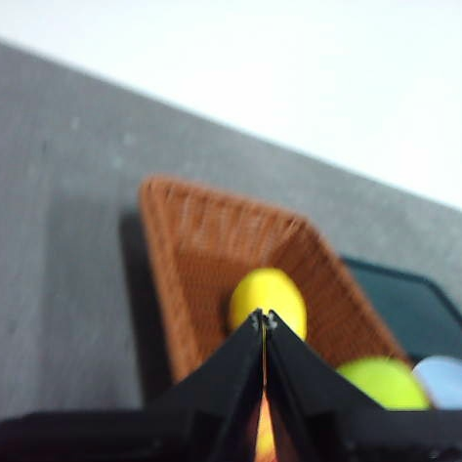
<question>From where this photo was taken, how far away is the wicker basket at x=200, y=244? I need it in millimeters.</question>
<answer>roughly 425 millimeters</answer>
<question>how far sideways is the wicker basket at x=200, y=244 from the tool tip
I need it in millimeters.</question>
<answer>61 millimeters left</answer>
